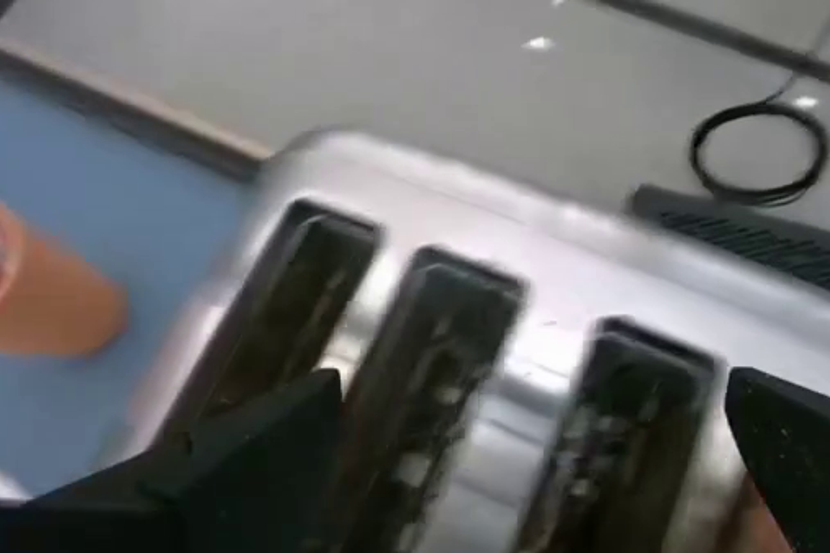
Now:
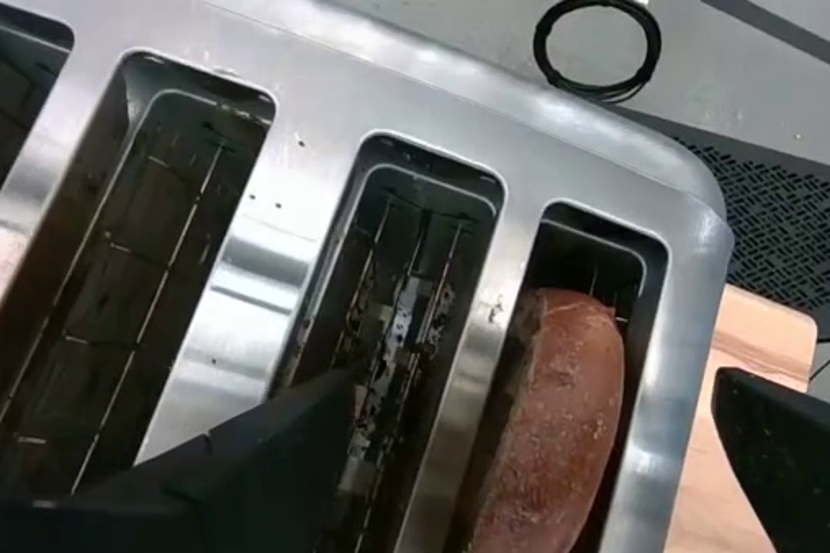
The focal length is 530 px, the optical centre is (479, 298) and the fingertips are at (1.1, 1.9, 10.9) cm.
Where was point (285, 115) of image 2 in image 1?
[541, 298]
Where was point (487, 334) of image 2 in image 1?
[717, 487]
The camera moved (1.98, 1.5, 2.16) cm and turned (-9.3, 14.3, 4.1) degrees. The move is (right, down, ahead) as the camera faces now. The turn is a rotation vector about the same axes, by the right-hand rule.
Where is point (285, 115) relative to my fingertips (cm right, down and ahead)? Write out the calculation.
In image 1: (541, 298)
Lens distortion: small
Corrected for the turn = (541, 298) rotated by (9.3, -14.3, -4.1) degrees = (404, 211)
Disparity in x = 404 − 285 = 119 px
Pixels from centre = 404 − 479 = -75 px
Depth = (focal length × move right − pixels from centre × move ahead) / disparity = (530 × 1.98 − (-75) × 2.16) / 119 = (1049.4 − (-162)) / 119 = 1211.4 / 119 = 10.2 cm
Right of the camera = (x − centre x) × depth / focal length = (285 − 479) × 10.2 / 530 = -3.7 cm
Down from the camera = (y − centre y) × depth / focal length = (115 − 298) × 10.2 / 530 = -3.5 cm
From the fingertips = (right, down, depth) − fingertips = (-3.7, -3.5, 10.2) − (1.1, 1.9, 10.9) = (-4.8, -5.4, -0.7) cm
Between the fingers? no
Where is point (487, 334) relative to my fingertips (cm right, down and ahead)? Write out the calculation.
In image 1: (717, 487)
Lens distortion: small
Corrected for the turn = (717, 487) rotated by (9.3, -14.3, -4.1) degrees = (574, 373)
Disparity in x = 574 − 487 = 87 px
Pixels from centre = 574 − 479 = 95 px
Depth = (focal length × move right − pixels from centre × move ahead) / disparity = (530 × 1.98 − 95 × 2.16) / 87 = (1049.4 − 205.2) / 87 = 844.2 / 87 = 9.7 cm
Right of the camera = (x − centre x) × depth / focal length = (487 − 479) × 9.7 / 530 = 0.1 cm
Down from the camera = (y − centre y) × depth / focal length = (334 − 298) × 9.7 / 530 = 0.7 cm
From the fingertips = (right, down, depth) − fingertips = (0.1, 0.7, 9.7) − (1.1, 1.9, 10.9) = (-1.0, -1.2, -1.2) cm
Between the fingers? maybe
